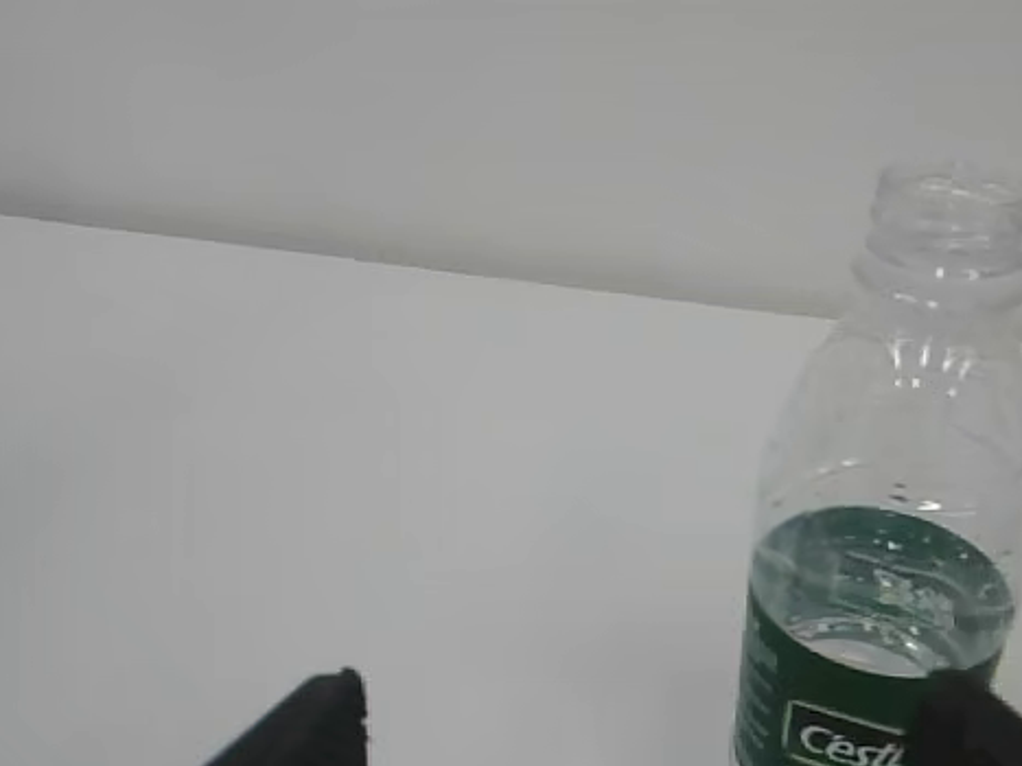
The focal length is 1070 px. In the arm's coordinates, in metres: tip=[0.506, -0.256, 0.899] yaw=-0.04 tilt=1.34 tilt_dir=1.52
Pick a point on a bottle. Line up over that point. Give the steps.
Bottle: pixel (904, 454)
Where the gripper would land: below the image
Offset right in the image ≈ 0.056 m
Offset up in the image ≈ 0.083 m
Image right, in the arm's axes = (cos(yaw), sin(yaw)) = (cos(-0.04), sin(-0.04)) = (0.999, -0.040)
Image up, in the arm's axes = (-sin(yaw), cos(yaw)) = (0.040, 0.999)
Move = offset right × image right + offset up × image up = 0.056 × (0.999, -0.040) + 0.083 × (0.040, 0.999) = (0.059, 0.081) m
Target = tip + move = (0.506, -0.256) + (0.059, 0.081) = (0.565, -0.175) m
Distance to move = √(0.059² + 0.081²) = 0.100 m
Lined up before the move (within 0.02 m)? 0.100 ≥ 0.02, so no
